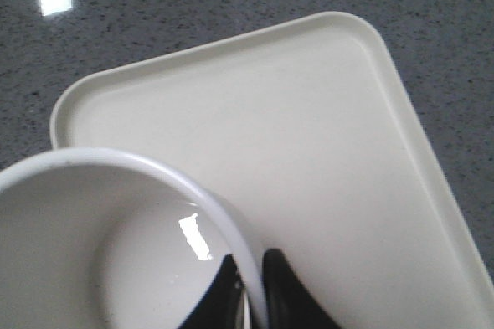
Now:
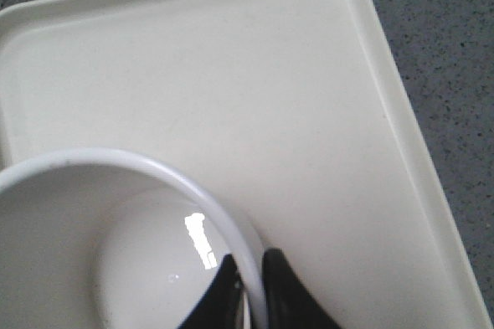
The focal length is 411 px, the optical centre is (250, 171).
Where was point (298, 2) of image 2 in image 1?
[322, 54]
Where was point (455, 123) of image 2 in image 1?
[468, 150]
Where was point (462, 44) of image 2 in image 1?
[470, 81]
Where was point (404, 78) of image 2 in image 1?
[420, 113]
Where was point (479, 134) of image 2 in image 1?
[490, 159]
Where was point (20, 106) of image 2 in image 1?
hidden
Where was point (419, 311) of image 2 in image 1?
[446, 320]
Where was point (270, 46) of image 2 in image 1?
[301, 93]
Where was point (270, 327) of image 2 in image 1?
on the gripper
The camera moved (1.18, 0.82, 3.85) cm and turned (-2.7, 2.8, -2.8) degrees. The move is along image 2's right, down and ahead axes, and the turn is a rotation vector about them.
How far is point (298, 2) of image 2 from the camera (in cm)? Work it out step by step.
Match in image 1: (322, 54)
Lens distortion: small
Without the rotation = (322, 54) rotated by (2.7, -2.8, 2.8) degrees = (308, 37)
Parallax in y = 37 - 2 = 35 px
Pixels from centre = 37 - 171 = -134 px
Depth = (focal length * move down - pixels from centre * move ahead) / parallax = (411 * 0.82 - (-134) * 3.85) / 35 = (337.02 - (-515.9)) / 35 = 852.92 / 35 = 24.4 cm
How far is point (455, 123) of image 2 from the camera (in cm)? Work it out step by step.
Match in image 1: (468, 150)
Lens distortion: small
Without the rotation = (468, 150) rotated by (2.7, -2.8, 2.8) degrees = (445, 141)
Parallax in y = 141 - 123 = 18 px
Pixels from centre = 141 - 171 = -30 px
Depth = (focal length * move down - pixels from centre * move ahead) / parallax = (411 * 0.82 - (-30) * 3.85) / 18 = (337.02 - (-115.5)) / 18 = 452.52 / 18 = 25.1 cm
